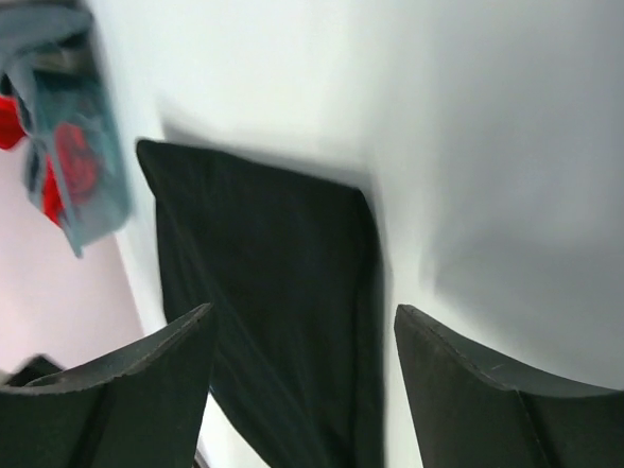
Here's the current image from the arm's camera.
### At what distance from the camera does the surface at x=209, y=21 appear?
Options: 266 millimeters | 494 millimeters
266 millimeters

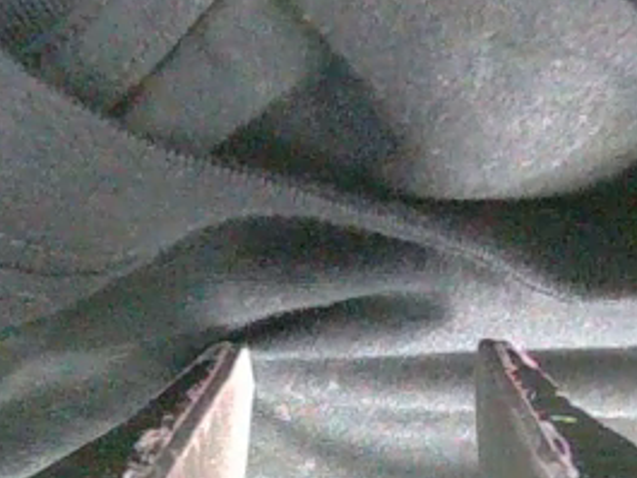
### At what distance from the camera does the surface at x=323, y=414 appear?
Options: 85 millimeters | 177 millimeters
177 millimeters

